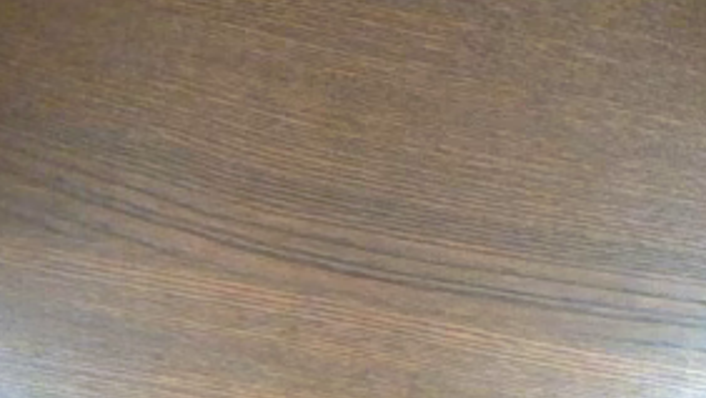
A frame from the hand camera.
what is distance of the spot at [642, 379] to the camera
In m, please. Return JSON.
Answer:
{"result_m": 0.350}
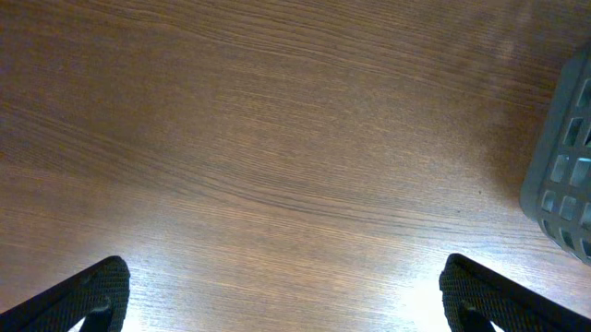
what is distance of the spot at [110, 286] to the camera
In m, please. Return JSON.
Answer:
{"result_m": 0.071}
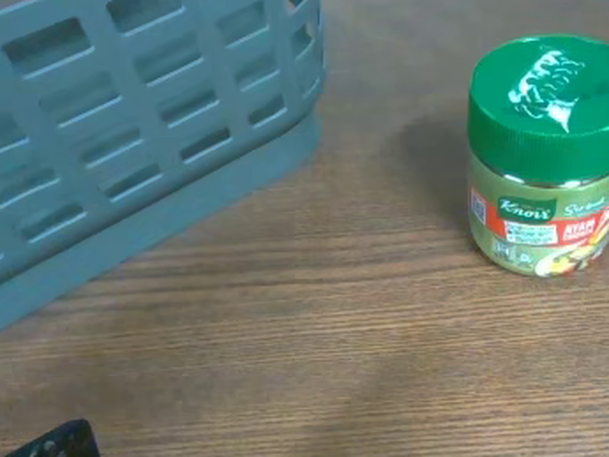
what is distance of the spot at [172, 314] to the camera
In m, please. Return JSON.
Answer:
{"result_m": 0.285}
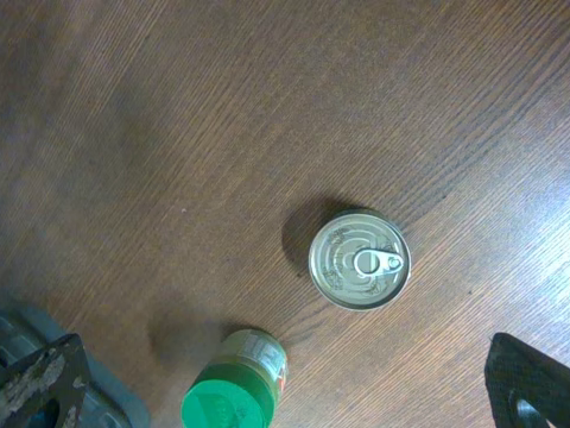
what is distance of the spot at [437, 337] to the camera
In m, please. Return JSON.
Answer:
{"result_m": 0.319}
